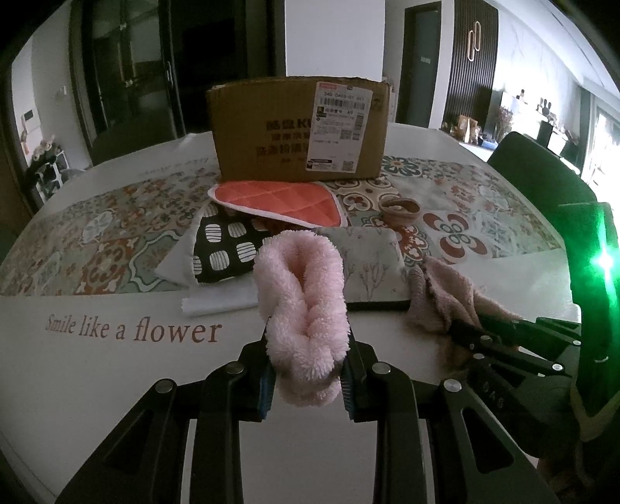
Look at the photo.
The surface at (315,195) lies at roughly 0.28 metres from the camera.
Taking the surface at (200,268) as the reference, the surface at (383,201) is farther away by 0.09 metres.
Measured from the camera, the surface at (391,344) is 0.17 metres away.
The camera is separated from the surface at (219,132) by 0.25 metres.
